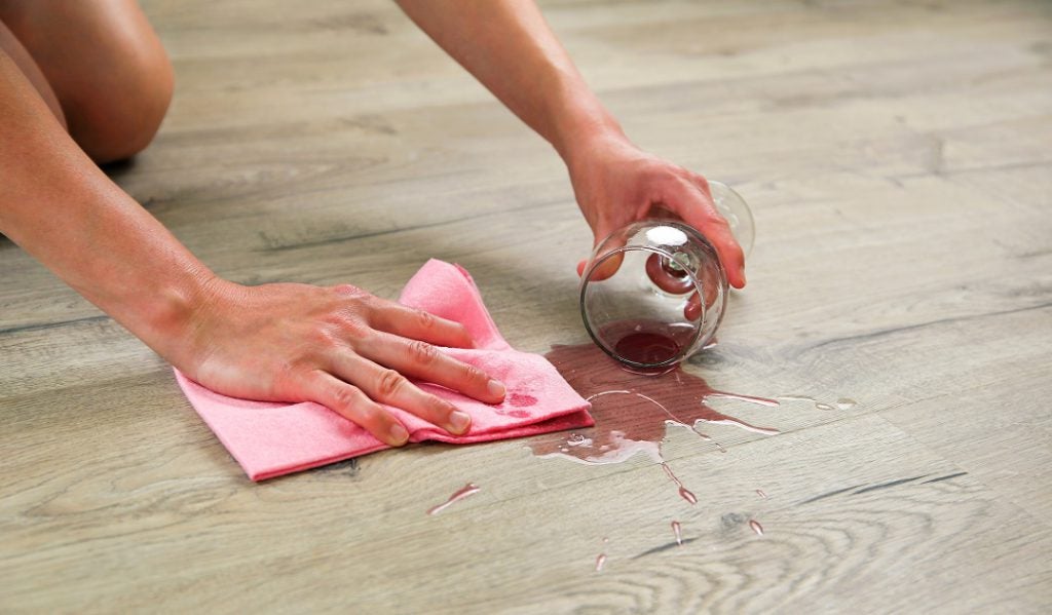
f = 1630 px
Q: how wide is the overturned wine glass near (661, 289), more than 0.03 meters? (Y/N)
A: Y
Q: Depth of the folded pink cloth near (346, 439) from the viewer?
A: 0.848 meters
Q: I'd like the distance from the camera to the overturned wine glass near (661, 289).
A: 0.952 meters
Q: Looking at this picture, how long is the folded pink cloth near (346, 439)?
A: 0.181 meters
